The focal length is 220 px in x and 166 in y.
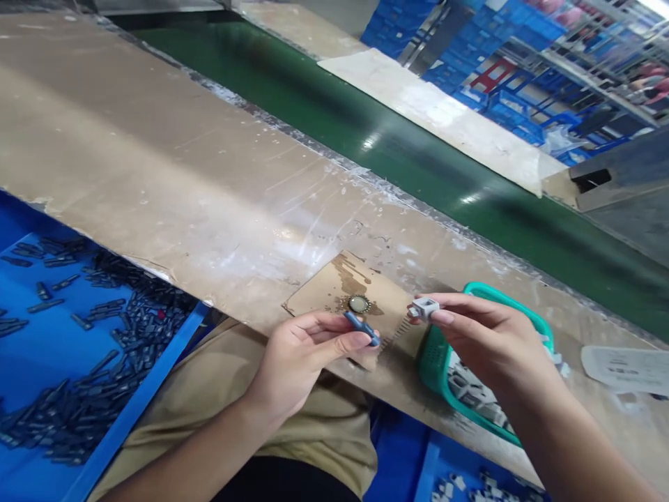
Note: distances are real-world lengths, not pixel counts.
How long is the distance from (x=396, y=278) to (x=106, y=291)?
0.517 meters

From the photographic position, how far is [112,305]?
0.330 metres

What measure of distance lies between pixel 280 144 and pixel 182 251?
0.321 m

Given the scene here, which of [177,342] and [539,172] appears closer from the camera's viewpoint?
[177,342]

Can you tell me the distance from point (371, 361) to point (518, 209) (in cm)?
65.7

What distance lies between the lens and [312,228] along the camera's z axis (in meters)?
0.346

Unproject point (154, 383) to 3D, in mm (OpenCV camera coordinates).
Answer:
(-233, 229, 247)

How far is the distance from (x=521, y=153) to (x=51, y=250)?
1.387 m

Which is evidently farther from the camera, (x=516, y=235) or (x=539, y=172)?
(x=539, y=172)

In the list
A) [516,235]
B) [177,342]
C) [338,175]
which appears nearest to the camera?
[177,342]

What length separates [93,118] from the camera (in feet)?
0.845

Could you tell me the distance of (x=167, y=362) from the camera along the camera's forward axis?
0.262 meters

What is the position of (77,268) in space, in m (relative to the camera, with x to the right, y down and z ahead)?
(-0.474, 0.043, 0.323)

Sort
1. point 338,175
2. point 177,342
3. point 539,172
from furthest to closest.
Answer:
point 539,172 > point 338,175 > point 177,342

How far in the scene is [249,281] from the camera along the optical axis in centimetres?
26.4

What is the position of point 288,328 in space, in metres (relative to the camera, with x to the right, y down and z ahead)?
(-0.045, 0.099, 0.209)

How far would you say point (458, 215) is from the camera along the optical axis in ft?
1.766

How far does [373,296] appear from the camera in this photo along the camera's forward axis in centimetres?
33.5

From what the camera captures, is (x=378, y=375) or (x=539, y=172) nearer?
(x=378, y=375)

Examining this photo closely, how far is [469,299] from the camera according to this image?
0.231m

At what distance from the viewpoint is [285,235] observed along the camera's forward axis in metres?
0.317

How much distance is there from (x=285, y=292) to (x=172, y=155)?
0.319m

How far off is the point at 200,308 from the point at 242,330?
7.9 cm
